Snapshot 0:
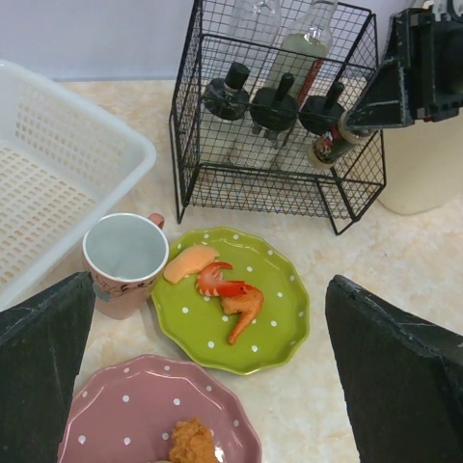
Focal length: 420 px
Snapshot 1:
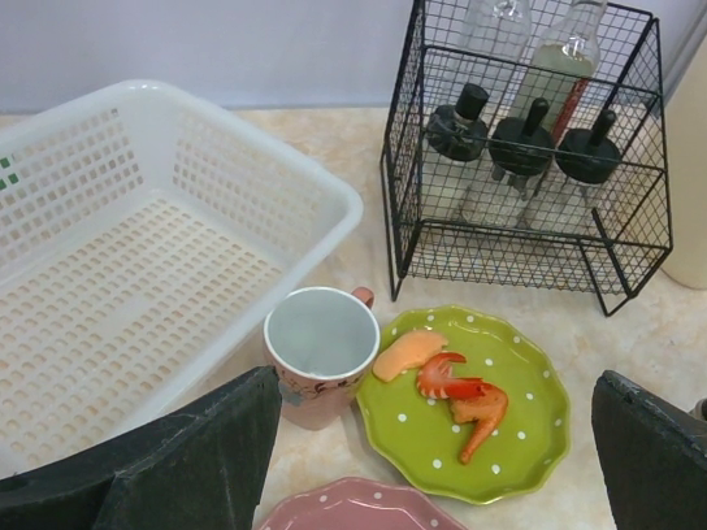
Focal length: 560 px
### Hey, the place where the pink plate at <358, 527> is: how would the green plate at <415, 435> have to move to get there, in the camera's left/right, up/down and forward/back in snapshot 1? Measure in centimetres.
left: 4.1 cm, down: 5.4 cm, back: 5.8 cm

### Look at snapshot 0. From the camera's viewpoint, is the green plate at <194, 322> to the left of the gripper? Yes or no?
yes

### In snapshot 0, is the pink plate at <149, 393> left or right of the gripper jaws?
left

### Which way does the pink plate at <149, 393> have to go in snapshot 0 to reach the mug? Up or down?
up

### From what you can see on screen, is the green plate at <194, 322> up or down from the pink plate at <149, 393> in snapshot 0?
up

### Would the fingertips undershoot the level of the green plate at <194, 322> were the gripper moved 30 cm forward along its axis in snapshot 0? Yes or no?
no

